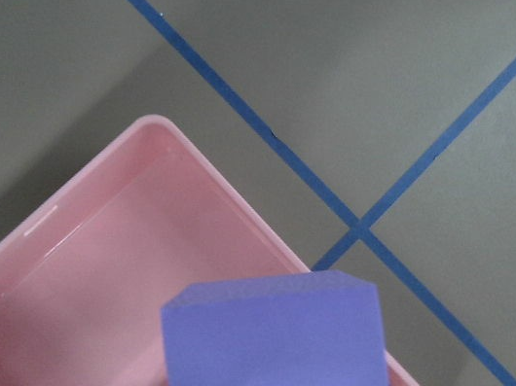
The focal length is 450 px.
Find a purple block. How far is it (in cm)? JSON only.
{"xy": [297, 330], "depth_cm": 13.4}
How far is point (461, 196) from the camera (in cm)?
35.3
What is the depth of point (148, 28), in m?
0.346
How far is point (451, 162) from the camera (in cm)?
35.4
